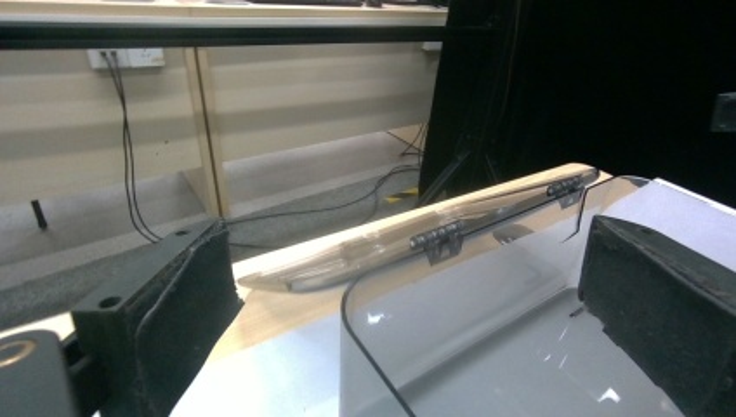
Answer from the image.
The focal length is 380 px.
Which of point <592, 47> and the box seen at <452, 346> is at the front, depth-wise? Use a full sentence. Between point <592, 47> and the box seen at <452, 346>, the lens is nearest to the box seen at <452, 346>.
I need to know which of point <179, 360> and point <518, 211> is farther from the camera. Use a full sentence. Ranking point <179, 360> and point <518, 211> by depth, the farther comes out as point <518, 211>.
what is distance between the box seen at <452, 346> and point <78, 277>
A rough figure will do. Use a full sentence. The distance from the box seen at <452, 346> to point <78, 277> is 132 cm.
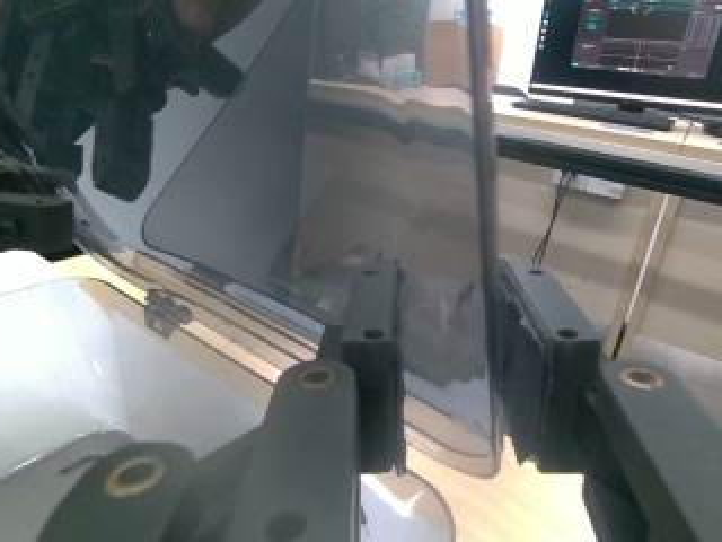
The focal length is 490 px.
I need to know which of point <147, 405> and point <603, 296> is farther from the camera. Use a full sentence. Ranking point <147, 405> and point <603, 296> by depth, the farther comes out as point <603, 296>.
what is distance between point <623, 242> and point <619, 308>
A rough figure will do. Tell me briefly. The distance from point <623, 242> to point <619, 308> is 18 cm.
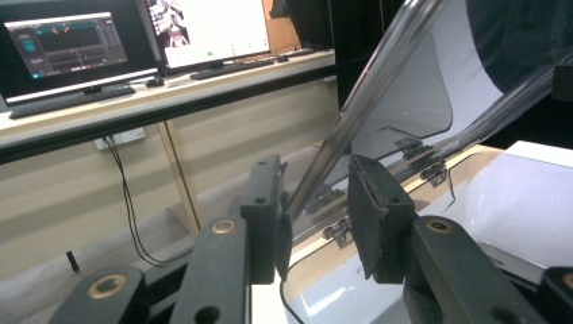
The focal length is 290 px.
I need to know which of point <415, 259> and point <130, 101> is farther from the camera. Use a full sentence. Ranking point <415, 259> and point <130, 101> by depth, the farther comes out as point <130, 101>.
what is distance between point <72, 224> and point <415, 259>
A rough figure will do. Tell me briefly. The distance from point <72, 224> to point <415, 259> is 134 cm.
